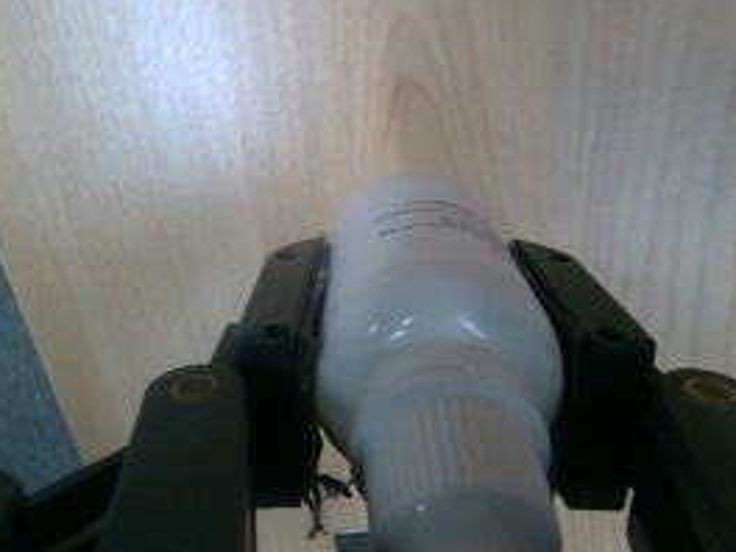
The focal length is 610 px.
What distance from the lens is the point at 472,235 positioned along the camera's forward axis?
0.297 ft

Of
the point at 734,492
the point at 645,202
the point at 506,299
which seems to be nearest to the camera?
the point at 734,492

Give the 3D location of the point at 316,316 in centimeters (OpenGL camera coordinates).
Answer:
(-0.7, -0.6, -8.7)

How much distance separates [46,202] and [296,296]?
118 mm

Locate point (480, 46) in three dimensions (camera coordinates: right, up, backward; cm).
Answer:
(2.8, 5.8, -15.1)

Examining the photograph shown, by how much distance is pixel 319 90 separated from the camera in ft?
0.512

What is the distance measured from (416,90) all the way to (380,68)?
0.43 inches

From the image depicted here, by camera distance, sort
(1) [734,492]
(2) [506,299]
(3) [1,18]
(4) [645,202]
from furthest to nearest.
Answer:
(4) [645,202], (3) [1,18], (2) [506,299], (1) [734,492]

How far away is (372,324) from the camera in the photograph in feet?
0.250

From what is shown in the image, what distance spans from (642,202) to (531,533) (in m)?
0.135

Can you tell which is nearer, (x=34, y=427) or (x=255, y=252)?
(x=255, y=252)

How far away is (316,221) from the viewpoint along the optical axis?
0.172 meters

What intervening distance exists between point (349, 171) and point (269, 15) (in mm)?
44

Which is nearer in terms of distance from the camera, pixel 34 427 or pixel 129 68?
pixel 129 68

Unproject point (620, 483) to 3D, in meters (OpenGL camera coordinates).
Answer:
(0.034, -0.028, -0.082)

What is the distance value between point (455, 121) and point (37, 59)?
109 mm

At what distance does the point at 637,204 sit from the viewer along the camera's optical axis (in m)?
0.170

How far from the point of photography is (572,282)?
9.2 centimetres

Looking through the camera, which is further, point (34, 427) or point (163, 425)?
point (34, 427)

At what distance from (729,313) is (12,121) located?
0.701 ft

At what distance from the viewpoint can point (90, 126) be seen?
160mm

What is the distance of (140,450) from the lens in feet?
0.201

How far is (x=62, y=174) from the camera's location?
0.166m
